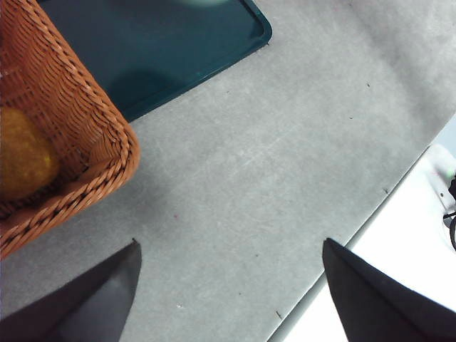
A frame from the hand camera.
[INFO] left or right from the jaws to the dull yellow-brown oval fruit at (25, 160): left
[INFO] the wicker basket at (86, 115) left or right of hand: left
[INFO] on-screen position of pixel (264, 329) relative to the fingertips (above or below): below
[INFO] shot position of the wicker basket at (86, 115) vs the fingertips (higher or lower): higher
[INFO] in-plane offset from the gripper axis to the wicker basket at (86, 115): left 122mm and up 21mm
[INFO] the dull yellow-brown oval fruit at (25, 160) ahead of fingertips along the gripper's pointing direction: 116mm
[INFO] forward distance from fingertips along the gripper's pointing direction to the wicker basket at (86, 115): 163mm
